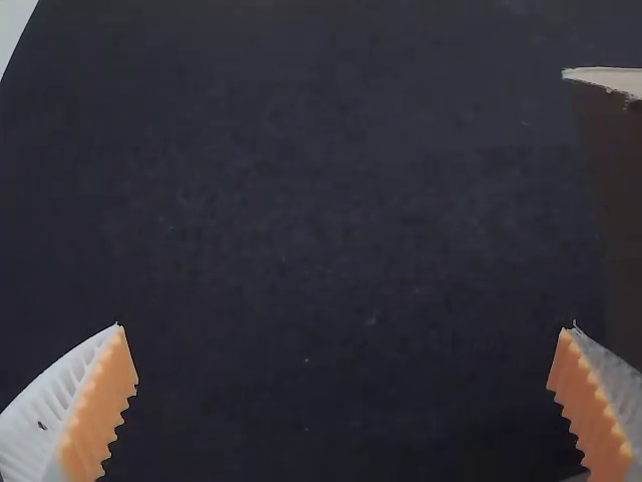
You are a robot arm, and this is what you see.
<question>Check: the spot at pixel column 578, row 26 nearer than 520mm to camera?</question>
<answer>Yes</answer>
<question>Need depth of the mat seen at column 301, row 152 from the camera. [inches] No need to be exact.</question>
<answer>12</answer>
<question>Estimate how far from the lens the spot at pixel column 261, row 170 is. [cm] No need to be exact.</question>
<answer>31</answer>
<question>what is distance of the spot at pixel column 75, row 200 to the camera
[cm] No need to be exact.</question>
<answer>31</answer>
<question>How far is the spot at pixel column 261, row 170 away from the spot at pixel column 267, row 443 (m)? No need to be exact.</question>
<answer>0.15</answer>
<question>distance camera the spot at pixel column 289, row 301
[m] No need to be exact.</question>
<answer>0.27</answer>
